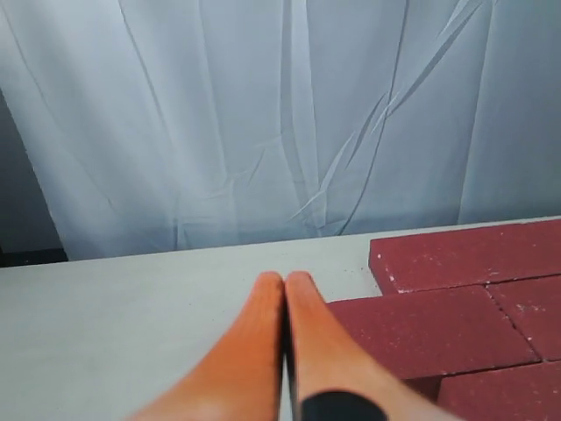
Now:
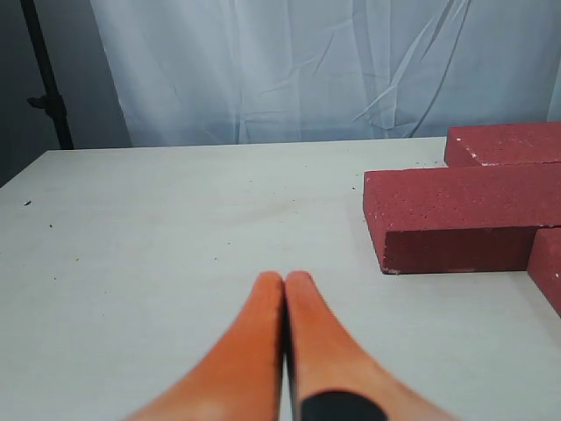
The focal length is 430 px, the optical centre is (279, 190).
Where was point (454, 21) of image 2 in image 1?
[372, 136]
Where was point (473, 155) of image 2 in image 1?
[391, 278]
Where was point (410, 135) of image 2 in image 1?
[340, 232]
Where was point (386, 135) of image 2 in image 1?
[319, 233]
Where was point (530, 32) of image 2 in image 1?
[438, 143]
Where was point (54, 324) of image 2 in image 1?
out of view
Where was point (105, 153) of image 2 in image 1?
[38, 271]
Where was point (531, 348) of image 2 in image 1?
out of view
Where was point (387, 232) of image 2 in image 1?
hidden
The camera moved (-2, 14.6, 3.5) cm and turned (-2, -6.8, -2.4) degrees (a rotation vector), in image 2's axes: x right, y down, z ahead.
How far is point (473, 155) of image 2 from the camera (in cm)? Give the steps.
Same point in image 1: (391, 278)
Lens distortion: small
Without the rotation = (391, 278) rotated by (2, 6.8, 2.4) degrees = (443, 271)
Shift in y = 271 − 155 = 116 px
Pixels from centre = 271 − 190 = 81 px
Depth = (focal length × move down − pixels from centre × move ahead) ÷ shift = (430 × 14.6 − 81 × 3.5) ÷ 116 = (6278 − 283.5) ÷ 116 = 5994.5 ÷ 116 = 51.7 cm
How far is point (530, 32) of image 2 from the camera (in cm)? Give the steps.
Same point in image 1: (438, 143)
Lens distortion: small
Without the rotation = (438, 143) rotated by (2, 6.8, 2.4) degrees = (502, 133)
Shift in y = 133 − 32 = 101 px
Pixels from centre = 133 − 190 = -57 px
Depth = (focal length × move down − pixels from centre × move ahead) ÷ shift = (430 × 14.6 − (-57) × 3.5) ÷ 101 = (6278 − (-199.5)) ÷ 101 = 6477.5 ÷ 101 = 64.1 cm
